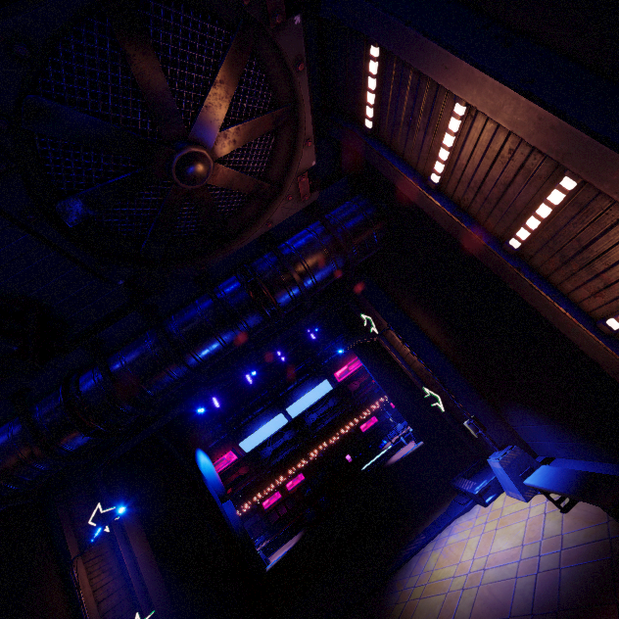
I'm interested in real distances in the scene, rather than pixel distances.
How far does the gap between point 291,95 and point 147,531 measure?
17974 mm

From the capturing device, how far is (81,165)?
434 cm

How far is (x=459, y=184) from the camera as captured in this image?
5.12 metres

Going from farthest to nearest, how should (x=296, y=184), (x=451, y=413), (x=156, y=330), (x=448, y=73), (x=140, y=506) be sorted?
(x=140, y=506) > (x=451, y=413) > (x=156, y=330) > (x=296, y=184) > (x=448, y=73)

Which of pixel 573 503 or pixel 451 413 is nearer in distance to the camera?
pixel 573 503

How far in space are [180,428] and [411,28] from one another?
26.0m

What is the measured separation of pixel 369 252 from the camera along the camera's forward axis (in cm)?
890

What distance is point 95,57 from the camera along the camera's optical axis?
142 inches

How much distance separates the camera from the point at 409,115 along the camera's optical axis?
5.15 meters

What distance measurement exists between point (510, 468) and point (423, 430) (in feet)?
44.6

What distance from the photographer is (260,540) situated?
122ft

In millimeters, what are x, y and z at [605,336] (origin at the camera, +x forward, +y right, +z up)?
(4386, 4130, -374)

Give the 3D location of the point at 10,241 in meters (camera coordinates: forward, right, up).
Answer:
(5.03, -4.82, 1.10)

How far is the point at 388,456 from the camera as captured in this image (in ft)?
102

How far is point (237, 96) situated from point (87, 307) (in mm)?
5450

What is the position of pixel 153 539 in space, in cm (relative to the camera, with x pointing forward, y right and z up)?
(1438, -718, -1055)

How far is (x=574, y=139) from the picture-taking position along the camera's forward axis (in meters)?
3.22

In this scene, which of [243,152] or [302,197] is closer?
[243,152]

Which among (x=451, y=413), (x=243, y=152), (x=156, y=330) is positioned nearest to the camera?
(x=243, y=152)

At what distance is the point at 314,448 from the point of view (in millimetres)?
40167

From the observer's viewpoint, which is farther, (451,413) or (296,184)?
(451,413)

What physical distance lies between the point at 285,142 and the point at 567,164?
14.5ft

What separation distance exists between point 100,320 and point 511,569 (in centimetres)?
1043
